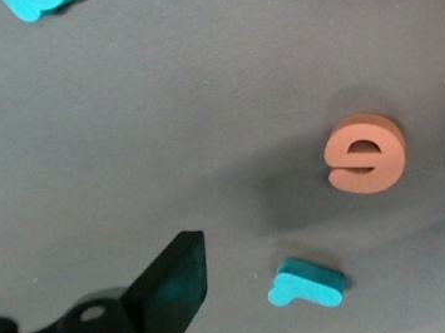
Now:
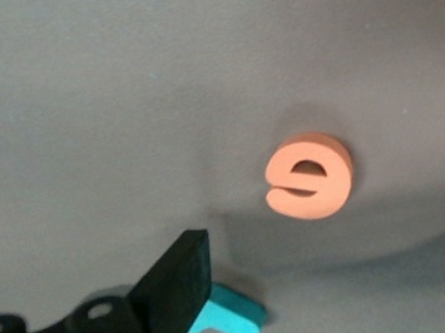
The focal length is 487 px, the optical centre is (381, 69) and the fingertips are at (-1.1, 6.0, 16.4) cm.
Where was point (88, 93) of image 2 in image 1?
[153, 106]
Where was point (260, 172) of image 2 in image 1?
[319, 155]
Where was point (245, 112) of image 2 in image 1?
[296, 103]
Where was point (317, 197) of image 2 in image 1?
[376, 172]
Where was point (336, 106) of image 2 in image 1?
[380, 85]
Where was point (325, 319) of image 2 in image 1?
[400, 279]
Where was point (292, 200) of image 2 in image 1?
[353, 178]
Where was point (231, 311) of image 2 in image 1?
[312, 281]
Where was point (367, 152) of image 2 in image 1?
[415, 123]
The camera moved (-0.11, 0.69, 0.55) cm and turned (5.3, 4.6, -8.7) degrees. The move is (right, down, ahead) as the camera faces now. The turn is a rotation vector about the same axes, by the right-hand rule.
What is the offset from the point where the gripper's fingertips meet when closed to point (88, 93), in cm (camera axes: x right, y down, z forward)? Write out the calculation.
Same point in image 1: (153, 106)
Lens distortion: small
Without the rotation = (153, 106) rotated by (-5.3, -4.6, 8.7) degrees = (95, 114)
Shift in y = 114 − 93 = 21 px
Pixels from centre = 114 − 69 = 45 px
Depth = (focal length × move down − pixels from centre × move ahead) / shift = (487 × 0.69 − 45 × 0.55) / 21 = (336.03 − 24.75) / 21 = 311.28 / 21 = 14.8 cm
Right of the camera = (x − centre x) × depth / focal length = (88 − 381) × 14.8 / 487 = -8.9 cm
Down from the camera = (y − centre y) × depth / focal length = (93 − 69) × 14.8 / 487 = 0.7 cm
From the fingertips = (right, down, depth) − fingertips = (-8.9, 0.7, 14.8) − (-1.1, 6.0, 16.4) = (-7.8, -5.3, -1.6) cm
Between the fingers? no
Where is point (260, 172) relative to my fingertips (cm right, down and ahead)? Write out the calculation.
Same point in image 1: (319, 155)
Lens distortion: small
Without the rotation = (319, 155) rotated by (-5.3, -4.6, 8.7) degrees = (261, 190)
Shift in y = 190 − 172 = 18 px
Pixels from centre = 190 − 69 = 121 px
Depth = (focal length × move down − pixels from centre × move ahead) / shift = (487 × 0.69 − 121 × 0.55) / 18 = (336.03 − 66.55) / 18 = 269.48 / 18 = 15.0 cm
Right of the camera = (x − centre x) × depth / focal length = (260 − 381) × 15.0 / 487 = -3.7 cm
Down from the camera = (y − centre y) × depth / focal length = (172 − 69) × 15.0 / 487 = 3.2 cm
From the fingertips = (right, down, depth) − fingertips = (-3.7, 3.2, 15.0) − (-1.1, 6.0, 16.4) = (-2.6, -2.8, -1.4) cm
Between the fingers? no
